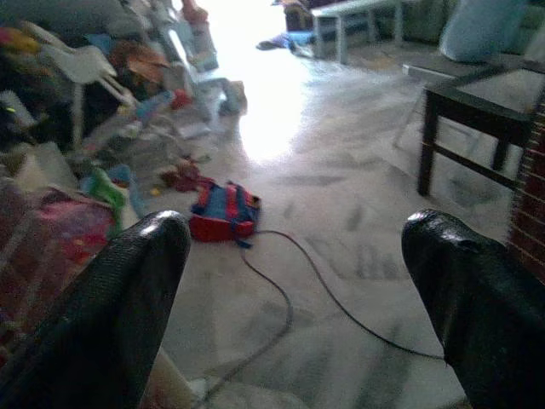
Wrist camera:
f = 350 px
What's the z-distance of pixel (178, 391) from the camera? Tell me briefly.

Its depth is about 0.786m.

At what distance from the camera does pixel (444, 264) appear? Tell me briefly.

0.079m or so.

I'd like the distance from the camera to pixel (512, 94). Tell me briefly.

Looks like 0.953m.

i need the depth for pixel (429, 262)
Tell me briefly.

I'd estimate 0.085m.

